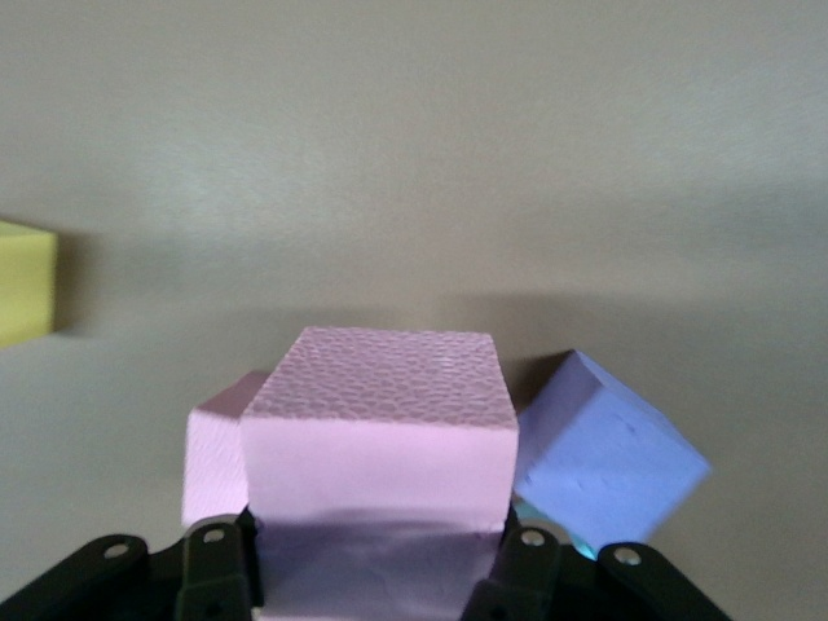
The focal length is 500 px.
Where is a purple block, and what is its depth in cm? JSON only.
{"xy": [608, 468], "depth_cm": 21.4}
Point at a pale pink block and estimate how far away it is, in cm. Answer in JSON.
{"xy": [214, 462], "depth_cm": 23.4}
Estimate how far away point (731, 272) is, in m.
0.245
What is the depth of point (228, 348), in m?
0.289
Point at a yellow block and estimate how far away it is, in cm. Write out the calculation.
Pixel: (27, 249)
Edges: (28, 228), (28, 338)
Apparent size = 338 - 228 = 110 px
True size ~ 6.3 cm
Depth = focal length * true size / apparent size = 500 * 6.3 / 110 = 28.6 cm
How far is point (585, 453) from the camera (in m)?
0.214
